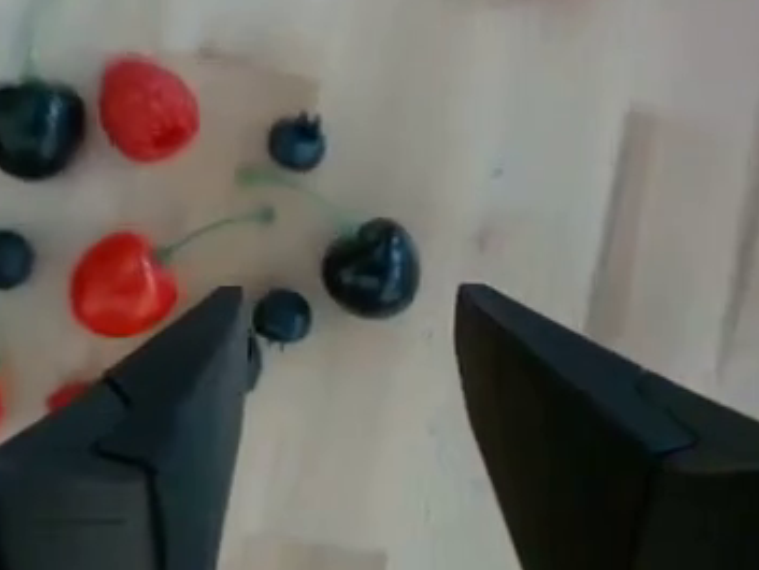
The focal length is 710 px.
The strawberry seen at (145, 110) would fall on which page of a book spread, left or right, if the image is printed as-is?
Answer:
left
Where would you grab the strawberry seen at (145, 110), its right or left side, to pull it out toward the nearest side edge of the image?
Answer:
left
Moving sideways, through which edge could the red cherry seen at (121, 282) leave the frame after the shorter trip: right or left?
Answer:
left
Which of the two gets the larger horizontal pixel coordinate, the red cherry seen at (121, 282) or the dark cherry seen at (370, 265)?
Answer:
the dark cherry
